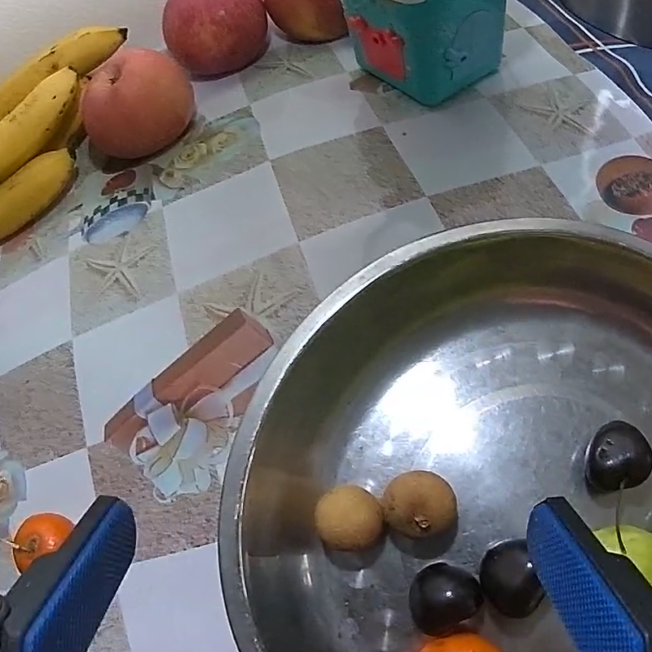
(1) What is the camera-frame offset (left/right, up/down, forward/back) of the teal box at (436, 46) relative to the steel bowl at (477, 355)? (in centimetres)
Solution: 0.7 to the left, 15.8 up, 1.2 forward
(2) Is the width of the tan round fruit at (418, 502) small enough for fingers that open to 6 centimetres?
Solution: Yes.
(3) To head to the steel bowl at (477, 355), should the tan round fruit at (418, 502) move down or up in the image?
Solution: up
